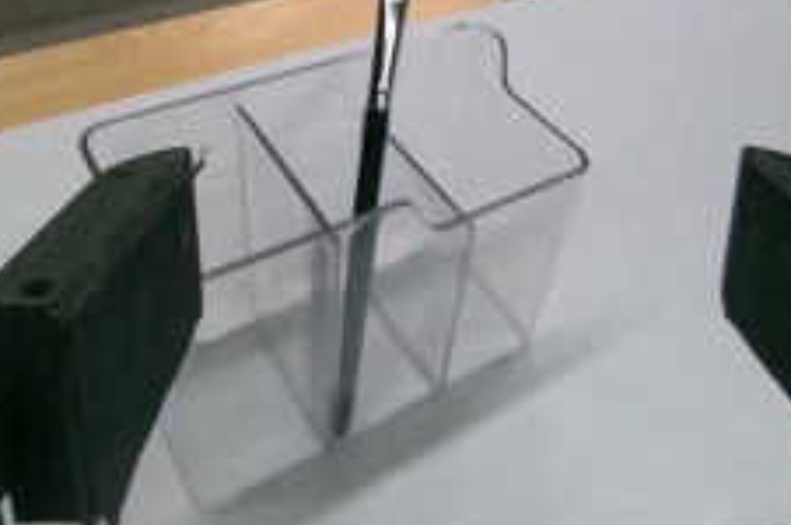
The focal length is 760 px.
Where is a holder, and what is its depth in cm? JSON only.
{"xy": [467, 225], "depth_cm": 19.9}
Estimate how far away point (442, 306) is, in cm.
21.8
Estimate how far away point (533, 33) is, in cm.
44.2
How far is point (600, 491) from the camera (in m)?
0.23
